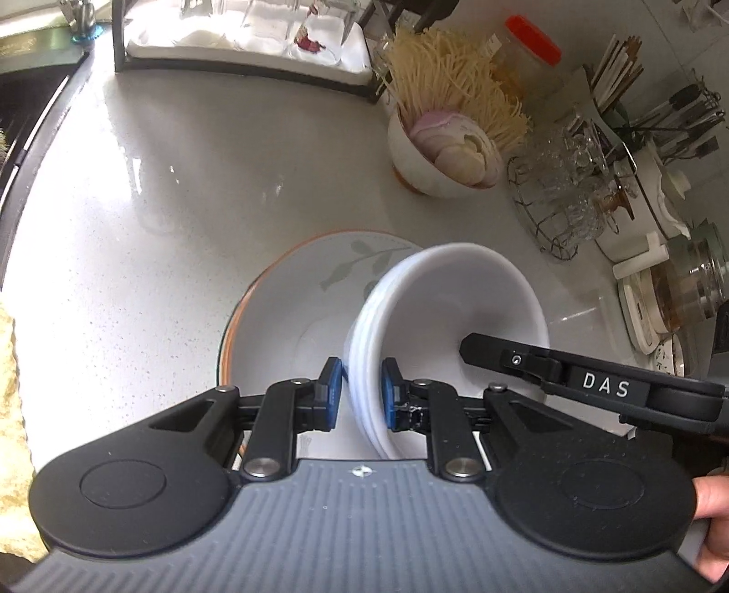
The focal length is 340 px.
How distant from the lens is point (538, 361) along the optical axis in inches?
5.81

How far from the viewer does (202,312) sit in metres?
0.210

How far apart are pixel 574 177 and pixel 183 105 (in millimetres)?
422

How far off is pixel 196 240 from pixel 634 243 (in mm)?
637

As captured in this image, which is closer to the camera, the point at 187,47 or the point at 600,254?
the point at 187,47

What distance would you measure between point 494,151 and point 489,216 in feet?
0.447

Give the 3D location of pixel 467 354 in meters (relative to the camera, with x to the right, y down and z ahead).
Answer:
(0.057, 0.038, 0.184)

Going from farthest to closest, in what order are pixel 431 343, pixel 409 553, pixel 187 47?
pixel 187 47 > pixel 431 343 > pixel 409 553

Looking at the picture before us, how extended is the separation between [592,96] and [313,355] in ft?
1.807

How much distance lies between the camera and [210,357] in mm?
204

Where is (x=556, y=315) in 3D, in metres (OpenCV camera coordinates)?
(0.240, 0.037, 0.384)

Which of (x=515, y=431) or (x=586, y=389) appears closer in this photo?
(x=515, y=431)

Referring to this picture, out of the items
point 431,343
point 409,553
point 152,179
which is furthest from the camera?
point 152,179

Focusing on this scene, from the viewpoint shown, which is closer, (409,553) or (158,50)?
(409,553)

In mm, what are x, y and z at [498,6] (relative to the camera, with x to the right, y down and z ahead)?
(186, -392, 331)

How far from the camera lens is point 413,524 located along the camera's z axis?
45 mm

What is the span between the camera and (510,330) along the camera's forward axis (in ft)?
0.597

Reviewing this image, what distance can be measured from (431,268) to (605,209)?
0.332 m

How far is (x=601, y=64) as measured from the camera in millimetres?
352

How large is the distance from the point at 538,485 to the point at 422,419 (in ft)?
0.167

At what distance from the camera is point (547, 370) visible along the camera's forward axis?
141 millimetres

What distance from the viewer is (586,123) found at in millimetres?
368

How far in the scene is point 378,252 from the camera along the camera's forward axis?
0.759ft
